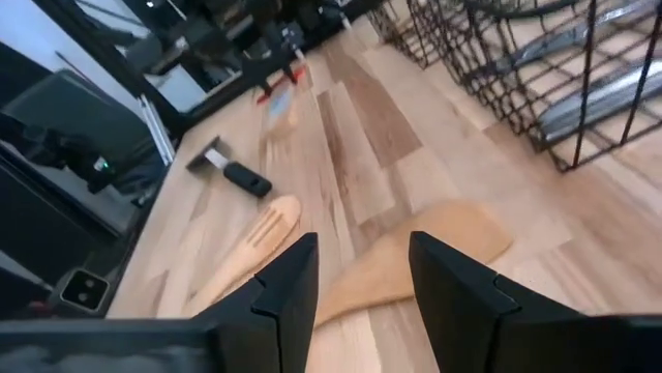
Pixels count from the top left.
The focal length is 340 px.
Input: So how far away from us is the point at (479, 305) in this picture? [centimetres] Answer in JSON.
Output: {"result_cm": 6.4}
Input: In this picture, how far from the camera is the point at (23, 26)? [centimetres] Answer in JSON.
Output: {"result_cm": 282.7}
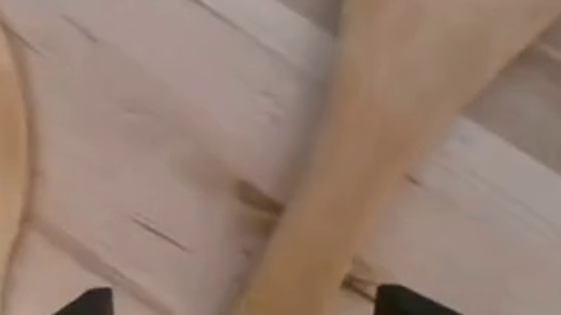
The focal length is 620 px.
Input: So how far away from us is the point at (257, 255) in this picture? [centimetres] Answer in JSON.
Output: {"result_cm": 17.2}
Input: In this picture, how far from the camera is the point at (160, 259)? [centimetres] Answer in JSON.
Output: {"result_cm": 17.7}
